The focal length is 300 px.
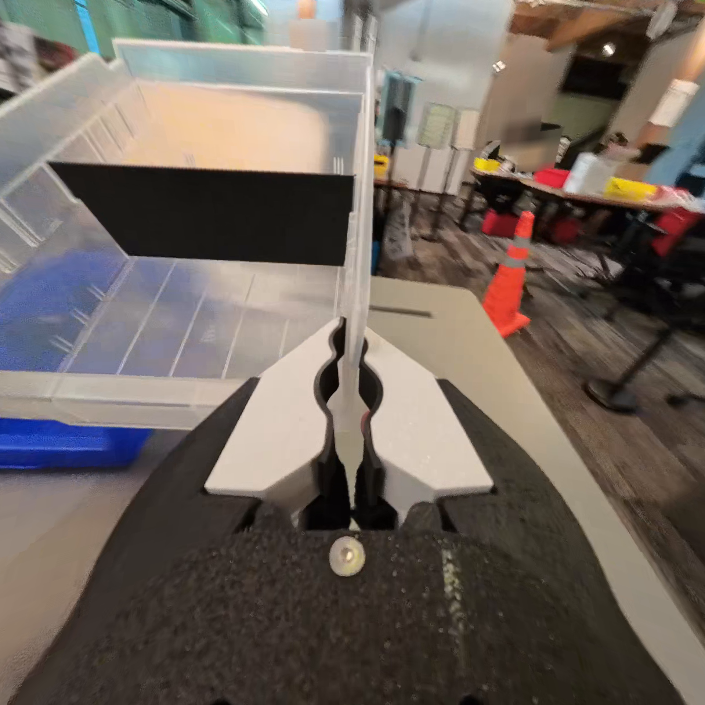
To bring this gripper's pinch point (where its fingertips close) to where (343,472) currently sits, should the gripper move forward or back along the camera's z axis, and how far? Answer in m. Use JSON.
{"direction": "forward", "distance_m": 0.157}

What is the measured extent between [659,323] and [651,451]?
171.5 centimetres

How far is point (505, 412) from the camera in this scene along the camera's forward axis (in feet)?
1.374

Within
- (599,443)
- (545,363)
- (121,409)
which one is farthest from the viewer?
(545,363)

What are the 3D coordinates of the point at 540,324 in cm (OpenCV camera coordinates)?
(134.9, -20.4, 212.5)

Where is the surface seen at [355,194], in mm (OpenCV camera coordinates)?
(2, -93, 174)

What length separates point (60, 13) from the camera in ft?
13.177

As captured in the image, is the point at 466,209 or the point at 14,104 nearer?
the point at 14,104

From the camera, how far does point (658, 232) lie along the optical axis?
6.634 feet

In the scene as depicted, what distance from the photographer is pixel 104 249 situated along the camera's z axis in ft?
0.751

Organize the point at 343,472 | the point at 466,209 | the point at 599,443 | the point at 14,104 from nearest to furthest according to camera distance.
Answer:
the point at 14,104 < the point at 343,472 < the point at 599,443 < the point at 466,209

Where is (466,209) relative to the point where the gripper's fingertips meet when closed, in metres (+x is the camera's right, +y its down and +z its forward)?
(1.584, -1.969, 3.941)

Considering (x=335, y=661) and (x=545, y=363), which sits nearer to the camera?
(x=335, y=661)

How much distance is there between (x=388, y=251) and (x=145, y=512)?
104.01 inches

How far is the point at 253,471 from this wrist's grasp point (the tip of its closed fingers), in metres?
0.097

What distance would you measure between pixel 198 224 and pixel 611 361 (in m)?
2.358

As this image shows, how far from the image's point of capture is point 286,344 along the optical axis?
21.3 centimetres

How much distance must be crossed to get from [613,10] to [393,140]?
6.025 metres

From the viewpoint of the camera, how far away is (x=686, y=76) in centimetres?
373.9

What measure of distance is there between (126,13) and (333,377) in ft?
25.092

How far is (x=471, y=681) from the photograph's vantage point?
3.8 centimetres

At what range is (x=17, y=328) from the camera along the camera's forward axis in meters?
0.176

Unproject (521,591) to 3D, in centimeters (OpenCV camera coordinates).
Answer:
(2.6, 3.7, 4.5)

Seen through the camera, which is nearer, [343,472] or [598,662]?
[598,662]

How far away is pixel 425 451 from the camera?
72mm

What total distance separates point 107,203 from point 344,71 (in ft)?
0.699

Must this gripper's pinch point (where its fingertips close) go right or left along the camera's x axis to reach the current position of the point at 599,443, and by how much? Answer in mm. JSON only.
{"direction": "right", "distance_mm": 1073}
